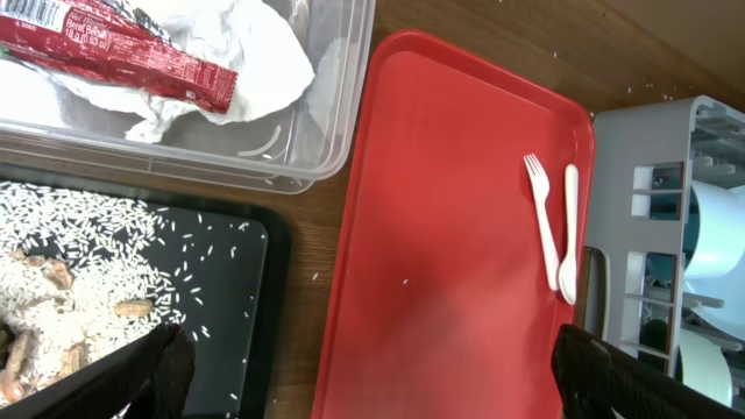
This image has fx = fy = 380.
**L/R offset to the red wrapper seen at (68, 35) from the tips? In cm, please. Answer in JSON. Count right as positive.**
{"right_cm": -16.6}

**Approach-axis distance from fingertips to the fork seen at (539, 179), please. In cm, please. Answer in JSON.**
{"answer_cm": 31.0}

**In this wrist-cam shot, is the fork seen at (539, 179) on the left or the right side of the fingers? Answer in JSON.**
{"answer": "right"}

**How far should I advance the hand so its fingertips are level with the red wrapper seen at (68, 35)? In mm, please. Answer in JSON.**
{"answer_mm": 154}

